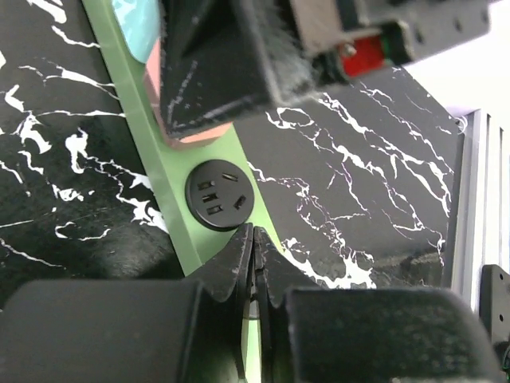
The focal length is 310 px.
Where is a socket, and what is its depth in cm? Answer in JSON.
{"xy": [220, 199], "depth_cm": 15.2}
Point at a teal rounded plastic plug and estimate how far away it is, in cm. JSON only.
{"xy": [137, 16], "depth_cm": 12.7}
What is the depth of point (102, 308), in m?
0.032
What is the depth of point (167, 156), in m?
0.146
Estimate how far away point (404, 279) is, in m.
0.246
